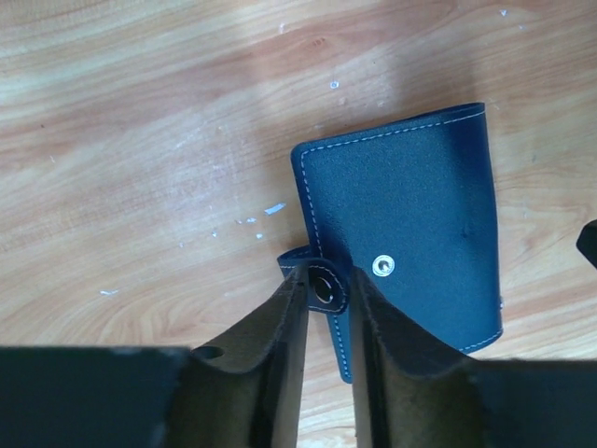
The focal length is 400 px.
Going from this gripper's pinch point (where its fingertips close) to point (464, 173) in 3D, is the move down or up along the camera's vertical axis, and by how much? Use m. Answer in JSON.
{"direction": "up", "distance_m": 0.038}

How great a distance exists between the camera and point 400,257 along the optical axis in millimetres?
155

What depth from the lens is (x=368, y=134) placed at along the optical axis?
0.14 m

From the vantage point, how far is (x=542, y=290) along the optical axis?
183mm

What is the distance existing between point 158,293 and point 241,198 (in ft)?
0.18

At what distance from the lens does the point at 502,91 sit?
0.505 feet

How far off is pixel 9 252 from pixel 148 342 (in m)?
0.07

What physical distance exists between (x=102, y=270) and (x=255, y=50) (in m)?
0.11

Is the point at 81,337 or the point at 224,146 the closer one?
the point at 224,146

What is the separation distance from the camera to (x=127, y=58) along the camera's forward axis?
0.15 metres

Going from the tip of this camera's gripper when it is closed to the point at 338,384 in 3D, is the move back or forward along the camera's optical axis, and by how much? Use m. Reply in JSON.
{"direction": "forward", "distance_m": 0.047}

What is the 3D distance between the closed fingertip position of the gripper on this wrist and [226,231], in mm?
48

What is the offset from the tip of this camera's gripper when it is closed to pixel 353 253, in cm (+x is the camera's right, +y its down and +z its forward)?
(1.0, -0.8, 0.5)

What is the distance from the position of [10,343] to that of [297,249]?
13.1cm

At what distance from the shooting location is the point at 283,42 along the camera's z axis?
0.15 m

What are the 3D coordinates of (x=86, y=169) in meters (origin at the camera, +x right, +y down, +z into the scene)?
(-0.080, -0.021, 0.160)

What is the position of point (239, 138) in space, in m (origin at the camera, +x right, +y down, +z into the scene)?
(-0.022, -0.033, 0.158)

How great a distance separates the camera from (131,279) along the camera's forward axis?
175 millimetres

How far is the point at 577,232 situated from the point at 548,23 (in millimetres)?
92

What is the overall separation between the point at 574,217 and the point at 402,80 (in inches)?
4.00

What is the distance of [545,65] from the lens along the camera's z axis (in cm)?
15.1

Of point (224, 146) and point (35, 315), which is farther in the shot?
point (35, 315)

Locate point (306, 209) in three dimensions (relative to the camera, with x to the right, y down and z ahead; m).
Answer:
(0.003, -0.005, 0.149)

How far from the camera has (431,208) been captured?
15.2cm
